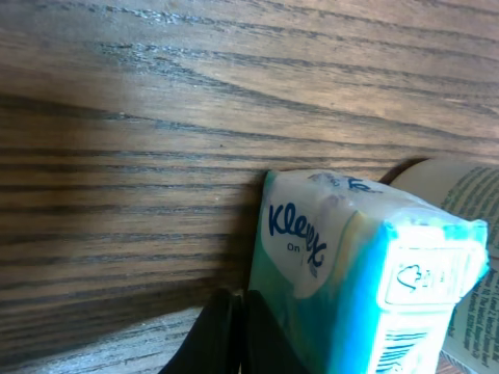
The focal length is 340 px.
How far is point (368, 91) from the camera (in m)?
0.11
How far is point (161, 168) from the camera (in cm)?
8.7
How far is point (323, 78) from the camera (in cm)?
10.2
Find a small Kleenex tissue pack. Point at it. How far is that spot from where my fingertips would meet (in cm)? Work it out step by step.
Where the fingertips would meet: pixel (232, 307), depth: about 9.5 cm
Small Kleenex tissue pack: pixel (370, 261), depth: about 5.8 cm
Ahead = object depth - fingertip depth = 5.8 - 9.5 = -3.7 cm
Right of the fingertips: about 2.4 cm
Down from the fingertips: about -2.1 cm
Straight-line distance = sqrt(ahead^2 + right^2 + down^2) = sqrt((-3.7)^2 + 2.4^2 + (-2.1)^2) = 4.9 cm
